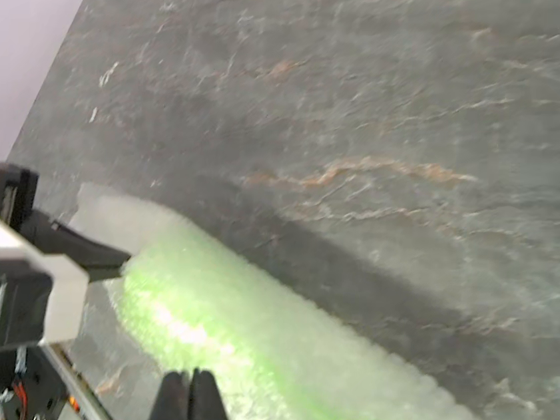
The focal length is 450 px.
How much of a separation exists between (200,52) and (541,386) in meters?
0.379

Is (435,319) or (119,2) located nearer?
(435,319)

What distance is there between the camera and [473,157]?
13.11 inches

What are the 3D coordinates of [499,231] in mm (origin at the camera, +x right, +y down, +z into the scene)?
(130, 9, 318)

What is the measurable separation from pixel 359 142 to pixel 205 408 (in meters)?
0.306

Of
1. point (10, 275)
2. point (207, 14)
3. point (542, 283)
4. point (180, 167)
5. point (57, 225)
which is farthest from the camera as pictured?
point (207, 14)

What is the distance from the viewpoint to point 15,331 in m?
0.187

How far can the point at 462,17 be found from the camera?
14.09 inches

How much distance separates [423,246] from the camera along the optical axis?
33.4 cm

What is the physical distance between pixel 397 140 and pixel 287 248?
0.113 metres

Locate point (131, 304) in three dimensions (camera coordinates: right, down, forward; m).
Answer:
(-0.105, 0.061, 0.309)

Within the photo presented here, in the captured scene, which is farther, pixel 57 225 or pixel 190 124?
pixel 190 124

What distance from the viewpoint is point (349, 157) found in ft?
1.217

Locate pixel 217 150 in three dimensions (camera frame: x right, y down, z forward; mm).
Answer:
(-62, -54, 430)

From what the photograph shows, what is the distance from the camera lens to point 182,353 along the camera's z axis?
0.303m

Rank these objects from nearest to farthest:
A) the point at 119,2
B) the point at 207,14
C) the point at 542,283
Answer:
the point at 542,283
the point at 207,14
the point at 119,2

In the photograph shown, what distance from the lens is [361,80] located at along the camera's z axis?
15.03 inches

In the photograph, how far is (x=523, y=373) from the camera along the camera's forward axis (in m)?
0.298

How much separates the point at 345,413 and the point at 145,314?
0.439ft

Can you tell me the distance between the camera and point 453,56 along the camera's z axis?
35.4 centimetres

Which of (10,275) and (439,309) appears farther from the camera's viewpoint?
(439,309)

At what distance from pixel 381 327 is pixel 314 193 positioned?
0.336 ft

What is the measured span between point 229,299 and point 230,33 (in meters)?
0.273
